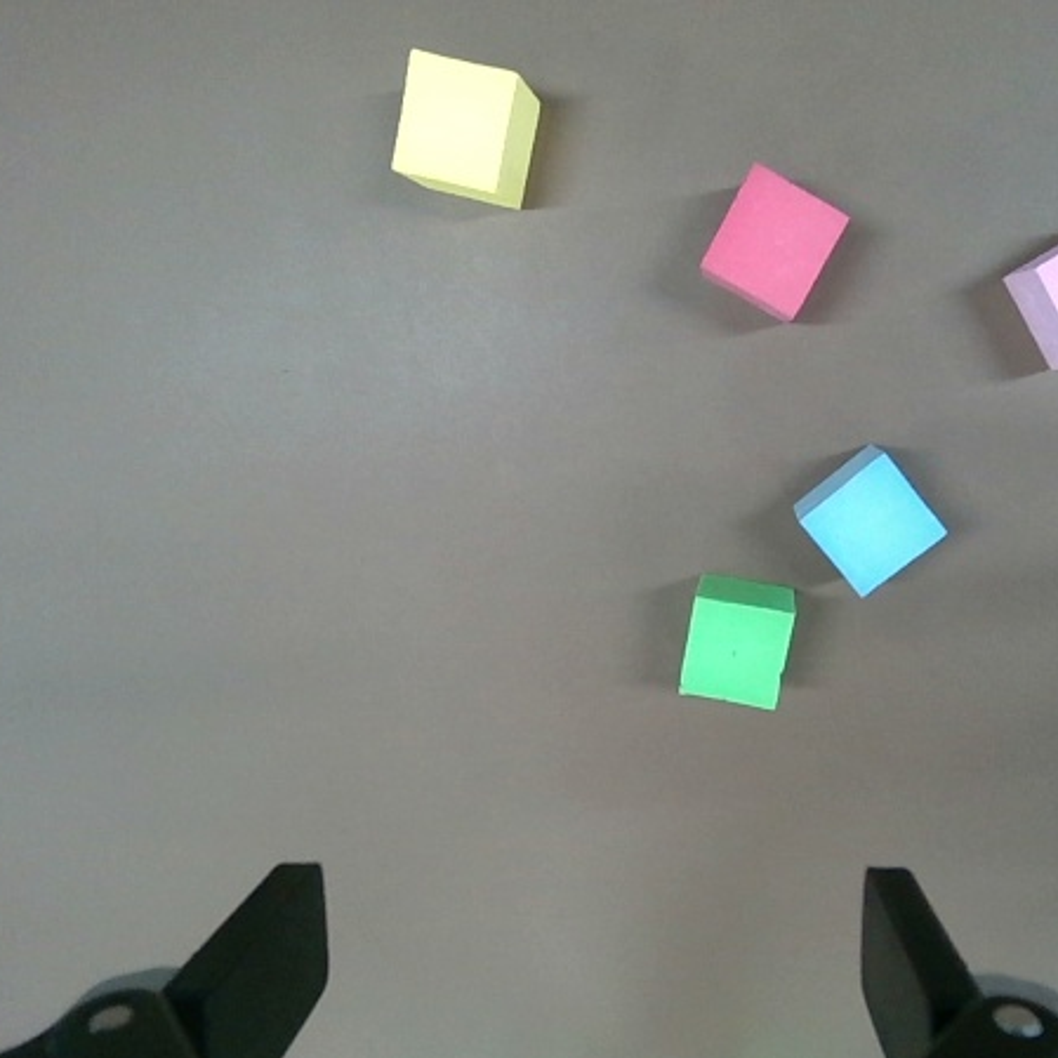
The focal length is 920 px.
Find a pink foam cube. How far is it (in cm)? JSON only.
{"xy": [776, 236], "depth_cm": 49.0}
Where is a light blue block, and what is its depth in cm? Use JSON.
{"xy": [865, 517], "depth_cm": 51.8}
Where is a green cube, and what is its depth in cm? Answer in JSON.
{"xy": [741, 618], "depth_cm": 53.7}
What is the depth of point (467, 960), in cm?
67.9
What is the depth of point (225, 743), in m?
0.657
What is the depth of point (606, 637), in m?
0.612
